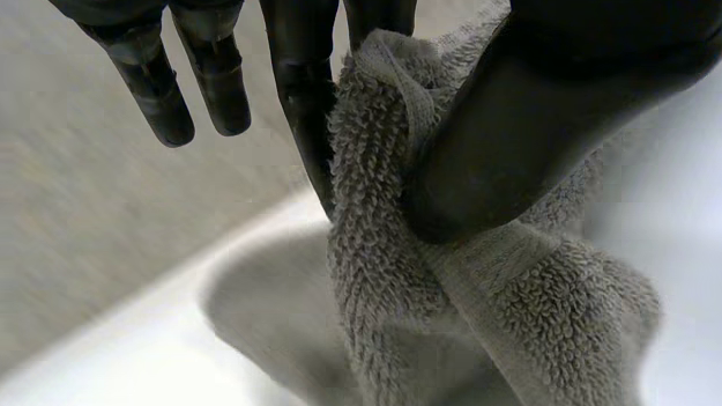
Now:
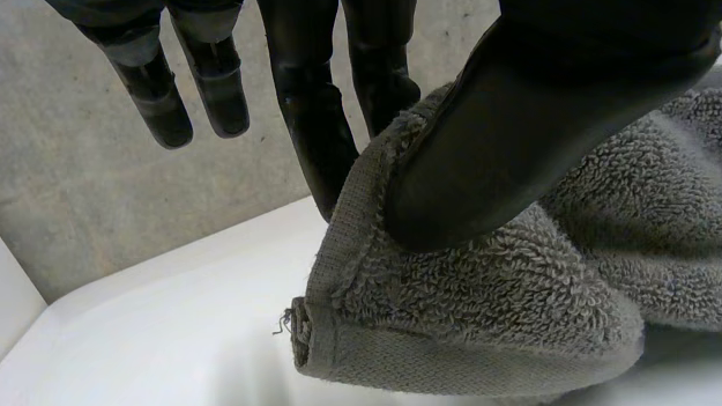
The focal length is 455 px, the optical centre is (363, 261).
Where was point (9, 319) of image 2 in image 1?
out of view
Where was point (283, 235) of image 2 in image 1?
[165, 308]
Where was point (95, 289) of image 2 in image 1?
out of view
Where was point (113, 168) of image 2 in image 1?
out of view
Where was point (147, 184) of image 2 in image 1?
[9, 283]
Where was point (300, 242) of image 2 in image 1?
[180, 314]
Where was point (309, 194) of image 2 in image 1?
[194, 256]
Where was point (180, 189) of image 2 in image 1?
[50, 280]
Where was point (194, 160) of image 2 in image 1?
[59, 247]
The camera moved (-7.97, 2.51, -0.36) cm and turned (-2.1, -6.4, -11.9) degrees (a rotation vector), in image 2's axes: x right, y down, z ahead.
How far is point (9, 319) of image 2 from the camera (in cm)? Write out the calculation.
Same point in image 1: out of view, so can't triangulate
Depth by eye ≈ 51.7 cm
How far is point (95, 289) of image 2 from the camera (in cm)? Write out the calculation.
Same point in image 1: out of view, so can't triangulate
Depth by eye ≈ 59.0 cm
